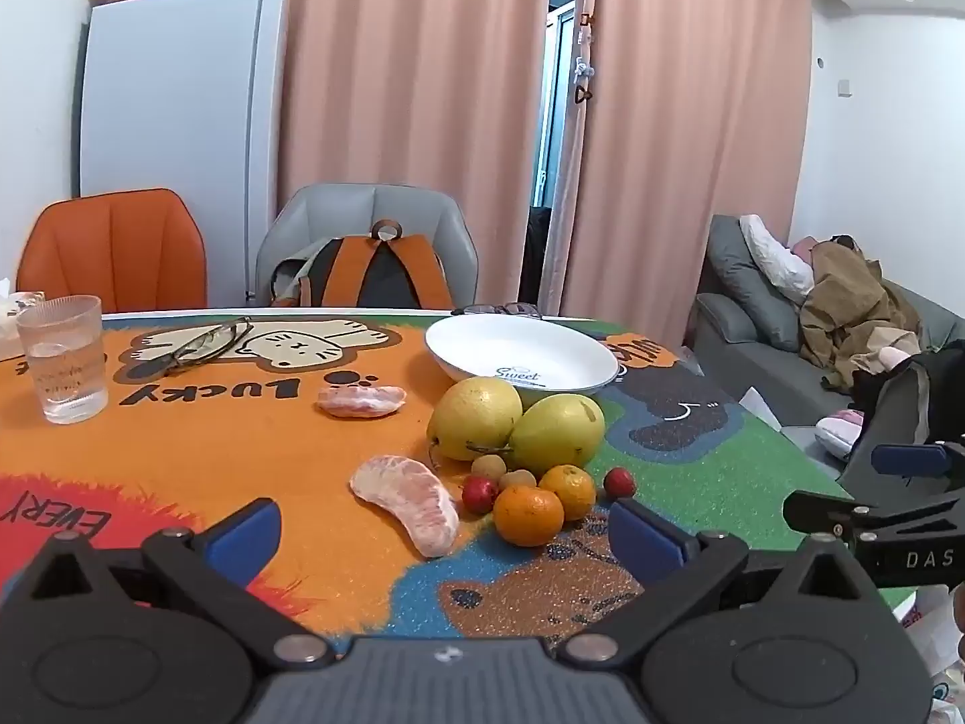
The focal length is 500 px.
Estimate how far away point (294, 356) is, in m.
0.528
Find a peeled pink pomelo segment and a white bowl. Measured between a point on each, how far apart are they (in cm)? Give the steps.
Peeled pink pomelo segment: pixel (398, 485), depth ≈ 31.8 cm
White bowl: pixel (543, 358), depth ≈ 56.2 cm
Difference in the image plane ≈ 17.1 cm
Depth difference = 56.2 - 31.8 = 24.4 cm
Straight-line distance = √(difference in the image plane² + depth difference²) = √(17.1² + 24.4²) = 29.8 cm
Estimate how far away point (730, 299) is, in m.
1.998
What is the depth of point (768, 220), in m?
2.072
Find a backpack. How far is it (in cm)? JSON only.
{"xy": [376, 270], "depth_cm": 94.1}
